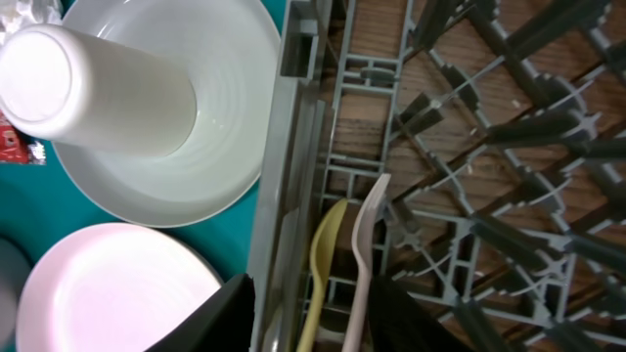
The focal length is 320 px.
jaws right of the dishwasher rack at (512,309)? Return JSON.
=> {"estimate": false}
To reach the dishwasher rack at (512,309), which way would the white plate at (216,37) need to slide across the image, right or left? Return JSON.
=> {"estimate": "right"}
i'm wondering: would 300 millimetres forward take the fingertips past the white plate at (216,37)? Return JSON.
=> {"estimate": true}
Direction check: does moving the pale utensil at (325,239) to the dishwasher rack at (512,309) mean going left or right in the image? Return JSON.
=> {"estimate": "right"}
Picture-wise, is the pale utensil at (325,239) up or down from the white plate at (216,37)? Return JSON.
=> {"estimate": "down"}
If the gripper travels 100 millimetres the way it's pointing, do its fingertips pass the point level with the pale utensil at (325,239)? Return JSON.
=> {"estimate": true}
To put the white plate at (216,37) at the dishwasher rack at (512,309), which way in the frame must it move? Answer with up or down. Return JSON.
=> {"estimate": "down"}
